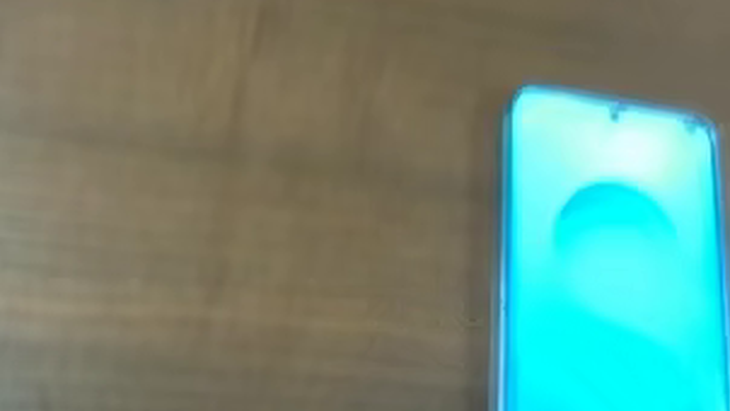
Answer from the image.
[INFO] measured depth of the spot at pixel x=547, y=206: 21.6 cm
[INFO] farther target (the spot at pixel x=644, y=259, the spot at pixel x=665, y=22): The spot at pixel x=665, y=22
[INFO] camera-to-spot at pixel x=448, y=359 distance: 20.0 cm
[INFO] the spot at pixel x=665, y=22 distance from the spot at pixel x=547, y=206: 8.8 cm
